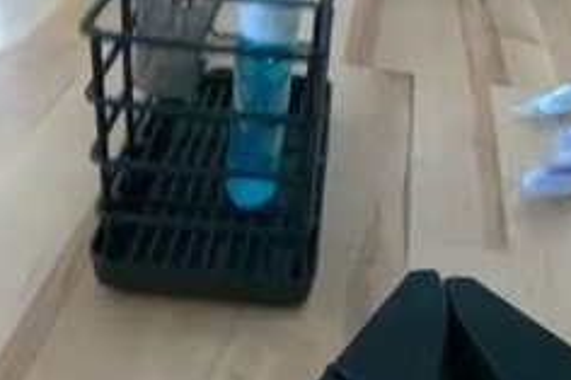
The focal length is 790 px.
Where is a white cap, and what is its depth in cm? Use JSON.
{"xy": [264, 20], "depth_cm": 29.7}
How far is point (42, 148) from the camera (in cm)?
37.6
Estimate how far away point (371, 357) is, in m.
0.079
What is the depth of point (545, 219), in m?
0.383
